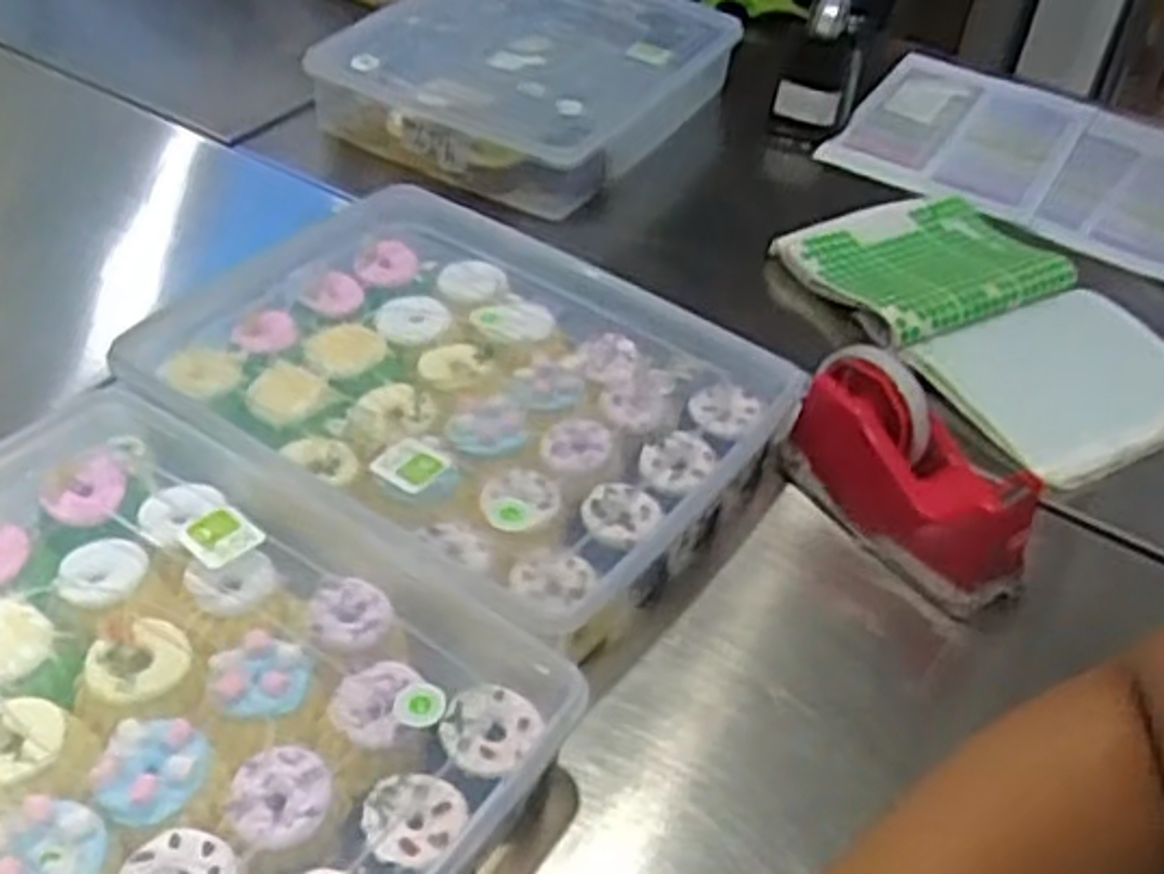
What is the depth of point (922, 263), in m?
1.006
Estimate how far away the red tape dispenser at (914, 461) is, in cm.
75.9
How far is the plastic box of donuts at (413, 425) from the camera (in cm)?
80.4
